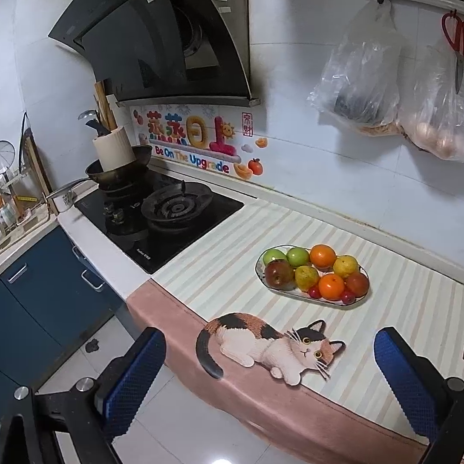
Tell me how wide the dark red apple at pixel 279,276 is. [mm] Tell me briefly.
Answer: About 62 millimeters.
If I'm looking through this camera, how far away is the dark red apple at pixel 279,276 in mm? Tell me briefly.
Answer: Roughly 553 millimeters.
What is the true 3D distance from the knitted-look calico cat at pixel 246,339 to the dark red apple at pixel 279,276 in mm? Tell me briefly.
Answer: Estimated: 150 millimeters.
Depth comparison between the knitted-look calico cat at pixel 246,339 and the black stove at pixel 113,211: which is farther? Tell me briefly.
Answer: The black stove is further.
